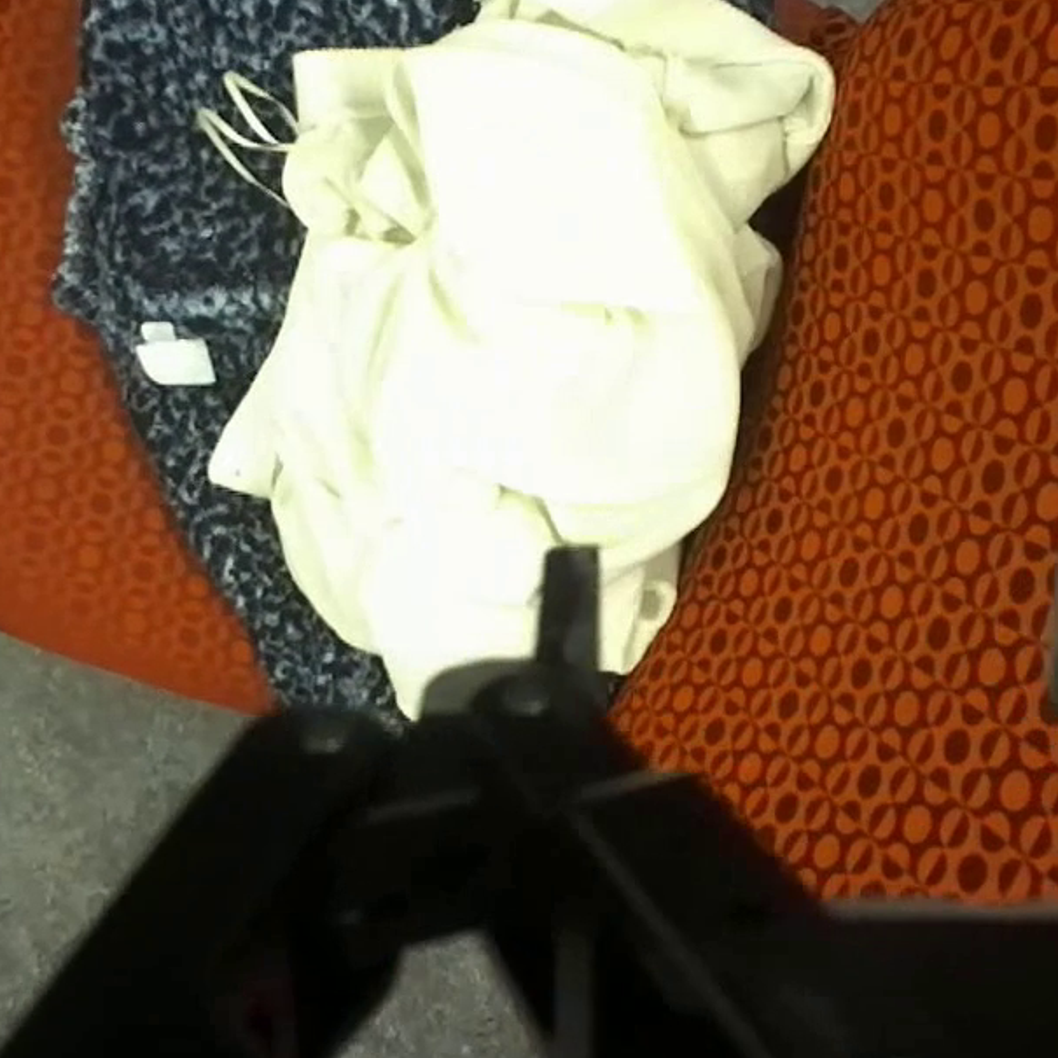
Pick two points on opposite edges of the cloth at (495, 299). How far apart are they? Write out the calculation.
True span ≈ 19.6 cm
Edges: (305, 246), (740, 368)
Apparent span = sqrt((740 - 305)^2 + (368 - 246)^2) = 452 px
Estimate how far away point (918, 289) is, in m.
0.499
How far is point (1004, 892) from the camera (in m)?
0.397
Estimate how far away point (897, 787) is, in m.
0.447
